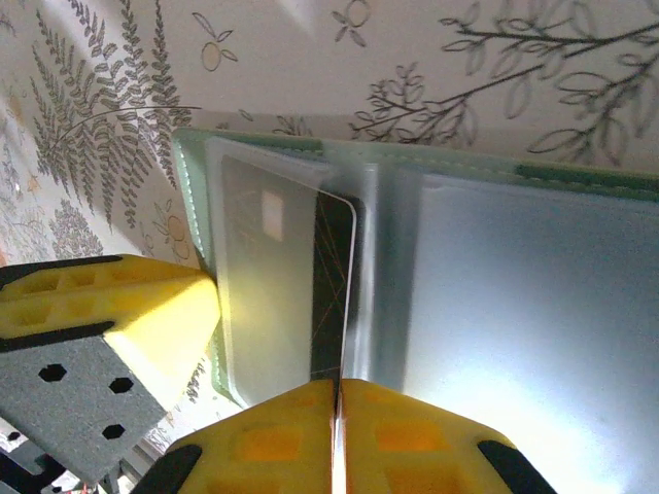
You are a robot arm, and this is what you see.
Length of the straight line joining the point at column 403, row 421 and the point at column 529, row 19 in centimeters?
7.3 cm
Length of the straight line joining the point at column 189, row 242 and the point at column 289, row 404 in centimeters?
9.4 cm
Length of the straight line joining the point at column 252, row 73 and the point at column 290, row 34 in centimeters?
1.7 cm
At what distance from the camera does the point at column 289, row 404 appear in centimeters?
7.7 cm
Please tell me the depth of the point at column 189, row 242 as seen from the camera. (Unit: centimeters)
15.3 cm
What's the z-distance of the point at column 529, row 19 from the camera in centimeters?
6.8 cm
